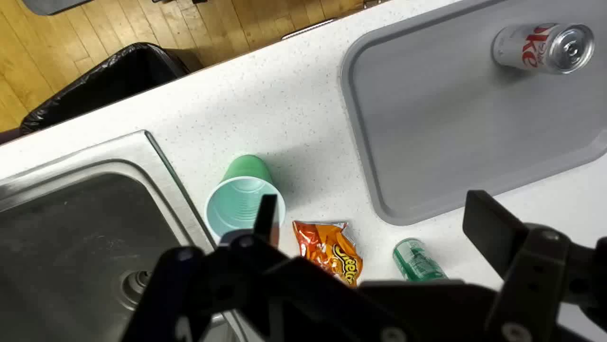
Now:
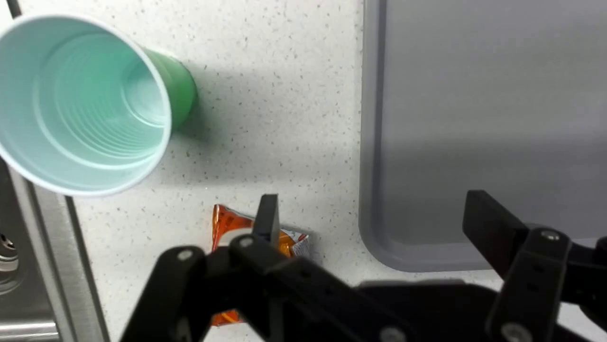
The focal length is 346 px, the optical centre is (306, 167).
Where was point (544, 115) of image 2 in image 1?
[460, 118]
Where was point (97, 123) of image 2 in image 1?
[232, 205]
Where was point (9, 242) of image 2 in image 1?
hidden
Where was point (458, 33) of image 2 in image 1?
[399, 93]
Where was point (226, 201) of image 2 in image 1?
[298, 217]
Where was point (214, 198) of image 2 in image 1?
[290, 218]
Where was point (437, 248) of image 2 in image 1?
[422, 206]
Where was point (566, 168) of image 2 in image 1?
[482, 141]
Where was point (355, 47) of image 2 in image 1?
[345, 117]
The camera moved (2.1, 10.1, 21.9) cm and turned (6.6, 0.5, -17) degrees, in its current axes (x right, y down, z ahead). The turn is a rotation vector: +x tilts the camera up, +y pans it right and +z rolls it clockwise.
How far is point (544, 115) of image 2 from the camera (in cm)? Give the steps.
Match in image 1: (460, 118)
Lens distortion: small
Corrected for the turn = (460, 118) rotated by (-6.6, -0.5, 17) degrees = (458, 204)
Shift in y = 204 − 115 = 89 px
Pixels from centre = 204 − 167 = 37 px
Depth = (focal length × move down − pixels from centre × move ahead) / shift = (346 × 10.1 − 37 × 21.9) / 89 = (3494.6 − 810.3) / 89 = 2684.3 / 89 = 30.2 cm
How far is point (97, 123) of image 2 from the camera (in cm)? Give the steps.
Match in image 1: (232, 205)
Lens distortion: small
Corrected for the turn = (232, 205) rotated by (-6.6, -0.5, 17) degrees = (214, 221)
Shift in x = 214 − 97 = 117 px
Pixels from centre = 214 − 306 = -92 px
Depth = (focal length × move right − pixels from centre × move ahead) / shift = (346 × 2.1 − (-92) × 21.9) / 117 = (726.6 − (-2014.8)) / 117 = 2741.4 / 117 = 23.4 cm
